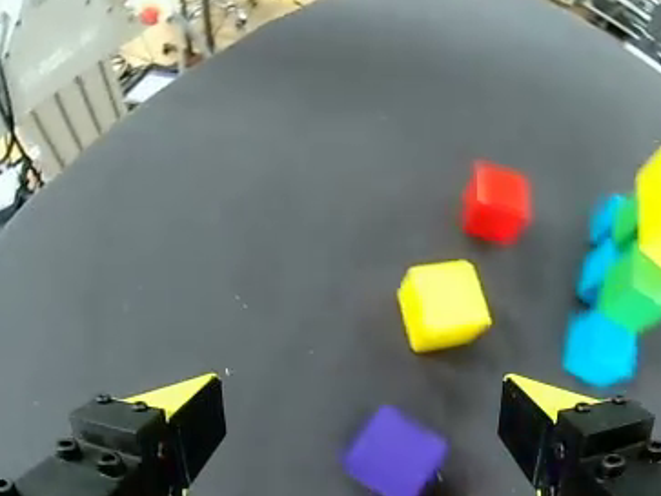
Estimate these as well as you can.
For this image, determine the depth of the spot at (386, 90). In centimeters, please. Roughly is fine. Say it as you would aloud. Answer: twenty-eight centimetres
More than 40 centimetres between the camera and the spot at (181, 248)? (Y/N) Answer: N
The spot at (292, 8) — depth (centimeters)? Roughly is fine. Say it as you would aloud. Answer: one hundred eighty-five centimetres
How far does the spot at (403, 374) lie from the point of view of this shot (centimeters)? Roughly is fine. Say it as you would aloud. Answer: seventeen centimetres
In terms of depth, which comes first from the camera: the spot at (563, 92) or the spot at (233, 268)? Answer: the spot at (233, 268)
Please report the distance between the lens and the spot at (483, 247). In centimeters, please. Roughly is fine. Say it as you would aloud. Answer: twenty-one centimetres
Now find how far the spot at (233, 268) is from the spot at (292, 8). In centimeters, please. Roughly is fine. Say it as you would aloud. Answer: two hundred fourteen centimetres
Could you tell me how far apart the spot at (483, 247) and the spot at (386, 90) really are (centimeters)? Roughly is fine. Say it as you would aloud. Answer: fifteen centimetres
